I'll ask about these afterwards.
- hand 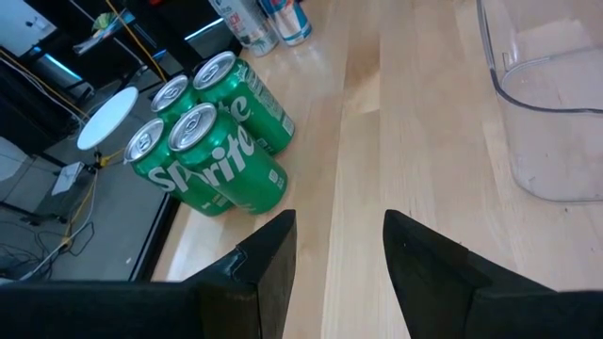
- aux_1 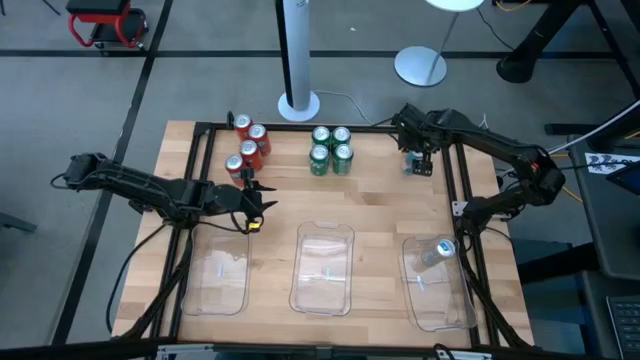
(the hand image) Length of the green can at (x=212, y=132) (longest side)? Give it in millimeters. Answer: 128mm
